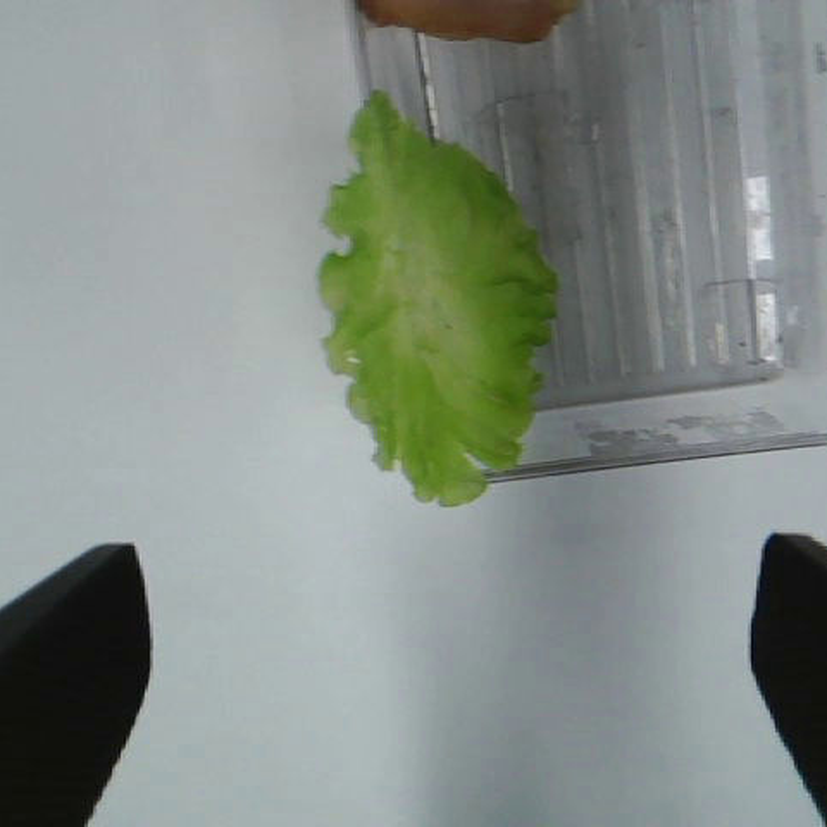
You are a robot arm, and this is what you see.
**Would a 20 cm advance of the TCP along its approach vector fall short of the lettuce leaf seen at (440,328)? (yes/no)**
no

